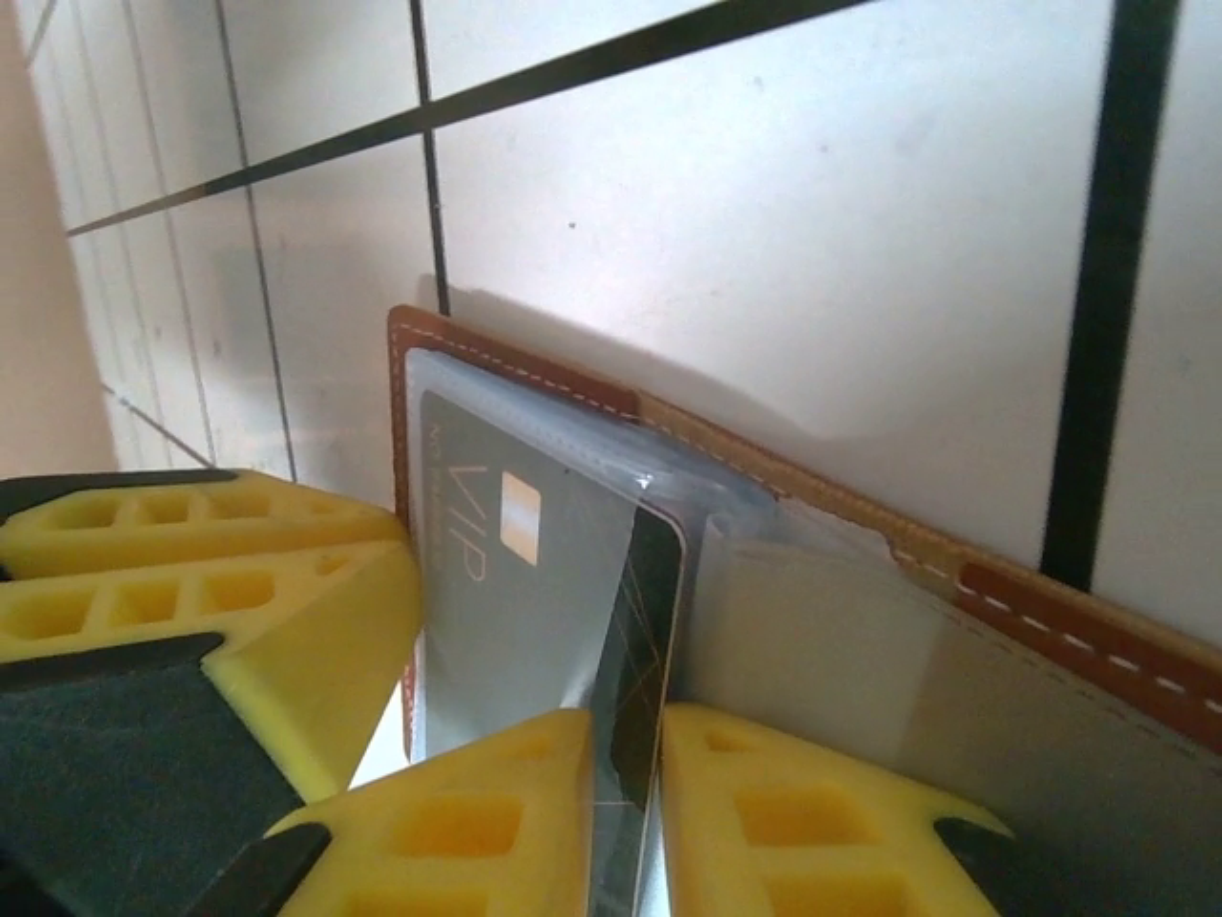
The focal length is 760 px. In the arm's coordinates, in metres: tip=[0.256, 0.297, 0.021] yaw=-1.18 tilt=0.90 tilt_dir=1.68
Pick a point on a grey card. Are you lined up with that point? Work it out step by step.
Grey card: pixel (506, 554)
Spot straight below the gripper: (632, 742)
Offset right in the picture ≈ -0.025 m
Offset up in the picture ≈ 0.018 m
Picture right, in the arm's axes = (cos(yaw), sin(yaw)) = (cos(-1.18), sin(-1.18)) = (0.381, -0.925)
Picture up, in the arm's axes = (-sin(yaw), cos(yaw)) = (0.925, 0.381)
Move = offset right * picture right + offset up * picture up = -0.025 * (0.381, -0.925) + 0.018 * (0.925, 0.381) = (0.007, 0.030) m
Goal = tip + move = (0.256, 0.297) + (0.007, 0.030) = (0.263, 0.327) m
Distance to move = sqrt(0.007^2 + 0.030^2) = 0.031 m
Lined up (within 0.02 m)? 0.031 >= 0.02, so no
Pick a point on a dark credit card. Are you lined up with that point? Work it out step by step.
Dark credit card: pixel (650, 612)
Spot straight below the gripper: (632, 742)
Offset right in the picture ≈ 0.003 m
Offset up in the picture ≈ 0.018 m
Picture right, in the arm's axes = (cos(yaw), sin(yaw)) = (cos(-1.18), sin(-1.18)) = (0.381, -0.925)
Picture up, in the arm's axes = (-sin(yaw), cos(yaw)) = (0.925, 0.381)
Move = offset right * picture right + offset up * picture up = 0.003 * (0.381, -0.925) + 0.018 * (0.925, 0.381) = (0.018, 0.004) m
Goal = tip + move = (0.256, 0.297) + (0.018, 0.004) = (0.274, 0.301) m
Distance to move = sqrt(0.018^2 + 0.004^2) = 0.018 m
Lined up (within 0.02 m)? 0.018 < 0.02, so yes
